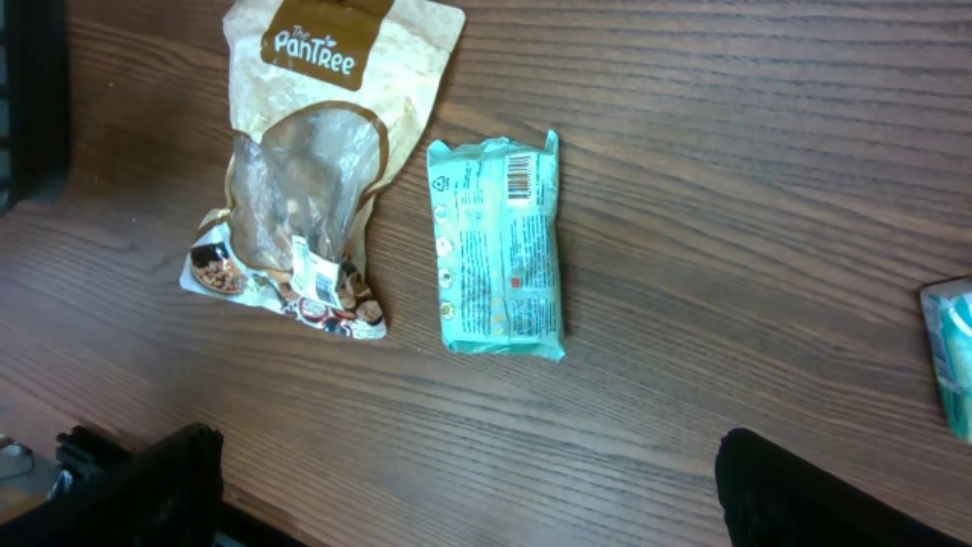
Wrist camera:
Which way, left or right, should the barcode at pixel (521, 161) be dragged across the image to reach the brown pouch? left
If the brown pouch stays put, which way does the green wipes packet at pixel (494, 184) go to reach it, right or left? left
Suppose the fingers open to 3.6 cm. Is the green wipes packet narrow enough to slip between them? Return a boolean. false
Toward the brown pouch in the image: is the green wipes packet moved up or down? up
Answer down or up: on screen, which way is the barcode from the brown pouch? down
